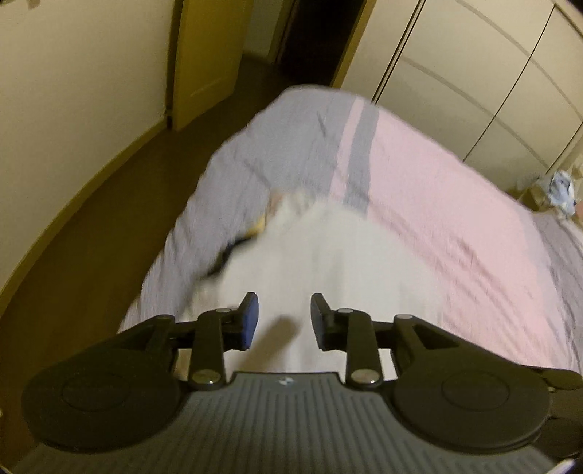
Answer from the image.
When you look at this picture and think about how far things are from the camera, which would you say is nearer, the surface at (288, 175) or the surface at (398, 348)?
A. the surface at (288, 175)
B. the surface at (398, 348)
B. the surface at (398, 348)
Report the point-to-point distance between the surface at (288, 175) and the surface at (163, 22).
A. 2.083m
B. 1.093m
B. 1.093m
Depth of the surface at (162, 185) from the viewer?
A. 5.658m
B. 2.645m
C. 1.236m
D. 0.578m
C. 1.236m
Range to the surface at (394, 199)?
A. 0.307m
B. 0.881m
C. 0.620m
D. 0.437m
C. 0.620m
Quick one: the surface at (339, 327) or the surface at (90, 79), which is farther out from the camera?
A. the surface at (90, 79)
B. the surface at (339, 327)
A. the surface at (90, 79)
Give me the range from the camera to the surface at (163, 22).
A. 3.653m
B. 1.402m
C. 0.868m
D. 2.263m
C. 0.868m
